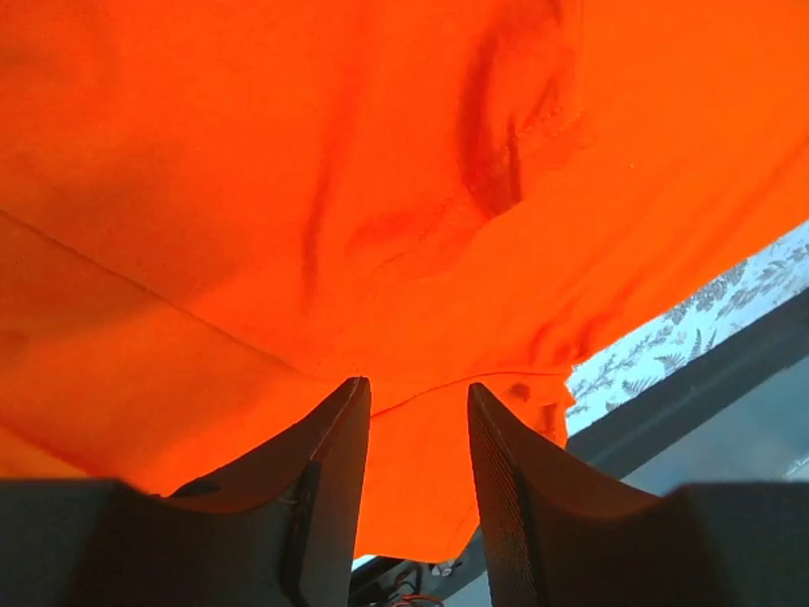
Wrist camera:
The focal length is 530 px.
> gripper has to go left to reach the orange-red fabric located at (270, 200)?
Yes
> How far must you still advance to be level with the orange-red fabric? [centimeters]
5.5
